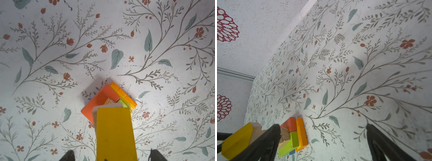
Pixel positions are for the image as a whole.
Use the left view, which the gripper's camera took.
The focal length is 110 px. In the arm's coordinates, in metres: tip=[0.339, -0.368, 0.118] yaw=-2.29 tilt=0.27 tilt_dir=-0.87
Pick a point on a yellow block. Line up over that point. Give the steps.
Yellow block: pixel (115, 137)
Where the gripper would land: (110, 110)
Gap right in the picture ≈ 0.002 m
Gap up in the picture ≈ 0.020 m (measured parallel to the ground, though from here the point appears below the landing spot)
Picture right, in the arm's axes = (cos(yaw), sin(yaw)) = (cos(-2.29), sin(-2.29)) = (-0.659, -0.752)
Picture up, in the arm's axes = (-sin(yaw), cos(yaw)) = (0.752, -0.659)
Move = gap right * picture right + gap up * picture up = 0.002 * (-0.659, -0.752) + 0.020 * (0.752, -0.659) = (0.014, -0.015) m
New position = tip + move = (0.339, -0.368) + (0.014, -0.015) = (0.353, -0.383) m
Length of the move = sqrt(0.014^2 + (-0.015)^2) = 0.021 m
Lined up already (within 0.02 m)? 0.021 >= 0.02, so no
